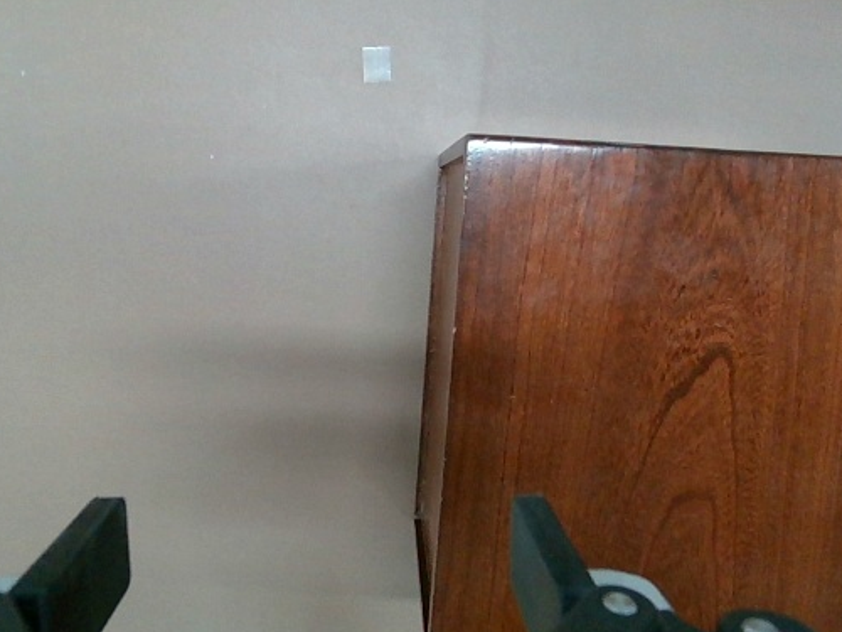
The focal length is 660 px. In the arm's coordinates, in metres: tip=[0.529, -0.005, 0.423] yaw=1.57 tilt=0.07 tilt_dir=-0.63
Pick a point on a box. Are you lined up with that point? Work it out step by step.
Box: at (659, 401)
Spot straight below the gripper: (369, 275)
Error right in the picture ≈ 0.177 m
Error up in the picture ≈ -0.047 m
Picture right, in the arm's axes = (cos(yaw), sin(yaw)) = (cos(1.57), sin(1.57)) = (0.001, 1.000)
Picture up, in the arm's axes = (-sin(yaw), cos(yaw)) = (-1.000, 0.001)
Move = error right × picture right + error up × picture up = 0.177 × (0.001, 1.000) + (-0.047) × (-1.000, 0.001) = (0.047, 0.177) m
Goal = tip + move = (0.529, -0.005) + (0.047, 0.177) = (0.576, 0.172) m
Distance to move = √(0.047² + 0.177²) = 0.183 m
Lined up (within 0.02 m)? 0.183 ≥ 0.02, so no
